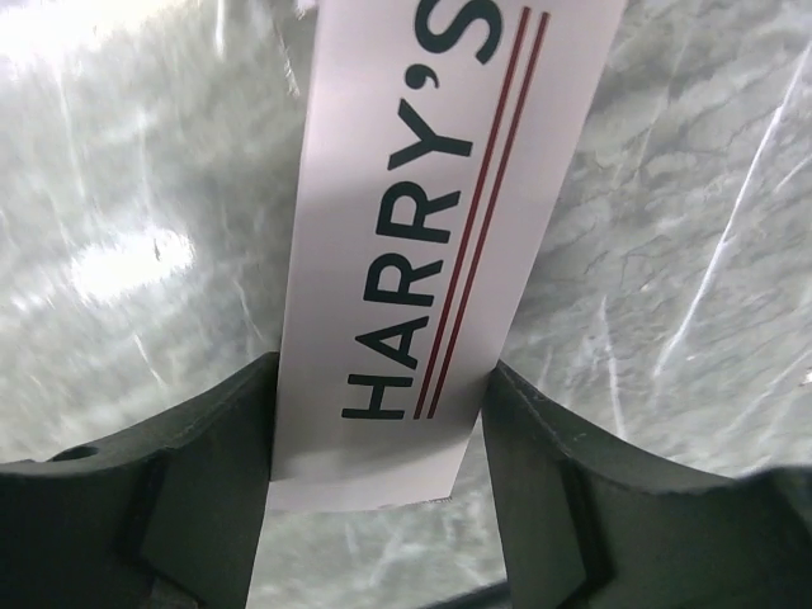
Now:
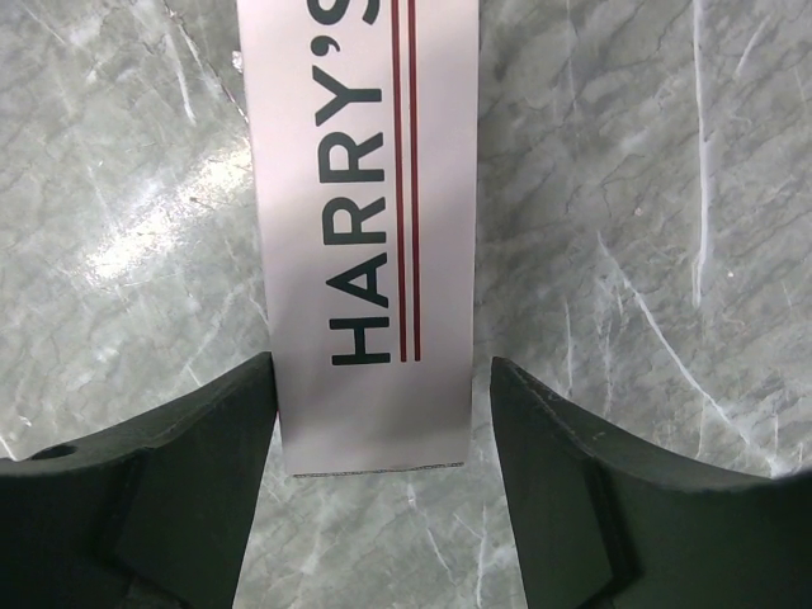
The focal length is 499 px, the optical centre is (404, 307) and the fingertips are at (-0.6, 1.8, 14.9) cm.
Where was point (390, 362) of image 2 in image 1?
[403, 419]
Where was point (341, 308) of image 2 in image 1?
[366, 365]
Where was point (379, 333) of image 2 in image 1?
[399, 391]
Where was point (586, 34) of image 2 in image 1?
[676, 107]
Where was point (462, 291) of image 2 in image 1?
[491, 357]
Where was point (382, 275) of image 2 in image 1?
[418, 338]
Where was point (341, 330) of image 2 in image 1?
[360, 385]
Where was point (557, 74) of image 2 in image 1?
[634, 137]
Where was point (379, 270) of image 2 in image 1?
[416, 333]
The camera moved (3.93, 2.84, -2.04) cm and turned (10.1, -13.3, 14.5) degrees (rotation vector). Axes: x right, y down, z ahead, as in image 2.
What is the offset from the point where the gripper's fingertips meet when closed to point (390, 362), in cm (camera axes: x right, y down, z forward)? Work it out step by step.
In image 1: (403, 419)
Lens distortion: small
Corrected for the turn = (403, 419) rotated by (-10.1, 13.3, -14.5) degrees = (566, 502)
Shift in x = 566 - 390 = 176 px
Pixels from centre = 566 - 404 = 162 px
Depth = (focal length * move right - pixels from centre * move ahead) / shift = (499 * 3.93 - 162 * (-2.04)) / 176 = (1961.07 - (-330.48)) / 176 = 2291.55 / 176 = 13.0 cm
Right of the camera = (x - centre x) * depth / focal length = (390 - 404) * 13.0 / 499 = -0.4 cm
Down from the camera = (y - centre y) * depth / focal length = (362 - 307) * 13.0 / 499 = 1.4 cm
From the fingertips = (right, down, depth) - fingertips = (-0.4, 1.4, 13.0) - (-0.6, 1.8, 14.9) = (0.2, -0.4, -1.9) cm
Between the fingers? maybe
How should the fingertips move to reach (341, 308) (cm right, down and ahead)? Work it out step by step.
In image 1: (366, 365)
Lens distortion: small
Corrected for the turn = (366, 365) rotated by (-10.1, 13.3, -14.5) degrees = (511, 451)
Shift in x = 511 - 341 = 170 px
Pixels from centre = 511 - 404 = 107 px
Depth = (focal length * move right - pixels from centre * move ahead) / shift = (499 * 3.93 - 107 * (-2.04)) / 170 = (1961.07 - (-218.28)) / 170 = 2179.35 / 170 = 12.8 cm
Right of the camera = (x - centre x) * depth / focal length = (341 - 404) * 12.8 / 499 = -1.6 cm
Down from the camera = (y - centre y) * depth / focal length = (308 - 307) * 12.8 / 499 = 0.0 cm
From the fingertips = (right, down, depth) - fingertips = (-1.6, 0.0, 12.8) - (-0.6, 1.8, 14.9) = (-1.0, -1.8, -2.1) cm
Between the fingers? no
